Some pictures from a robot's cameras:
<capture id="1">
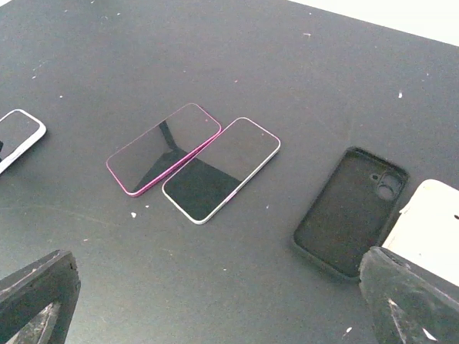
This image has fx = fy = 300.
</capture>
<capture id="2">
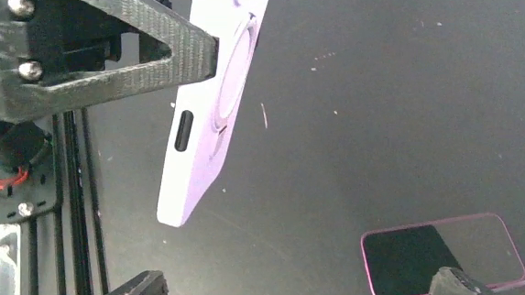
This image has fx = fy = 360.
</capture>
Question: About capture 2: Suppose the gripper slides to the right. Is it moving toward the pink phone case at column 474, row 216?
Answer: Yep.

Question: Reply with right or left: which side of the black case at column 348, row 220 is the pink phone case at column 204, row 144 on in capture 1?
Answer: Left.

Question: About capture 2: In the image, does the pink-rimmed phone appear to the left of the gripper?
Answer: Nope.

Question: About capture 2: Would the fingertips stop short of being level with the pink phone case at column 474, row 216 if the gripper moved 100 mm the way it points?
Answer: Yep.

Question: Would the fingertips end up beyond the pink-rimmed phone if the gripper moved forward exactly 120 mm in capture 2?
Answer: Nope.

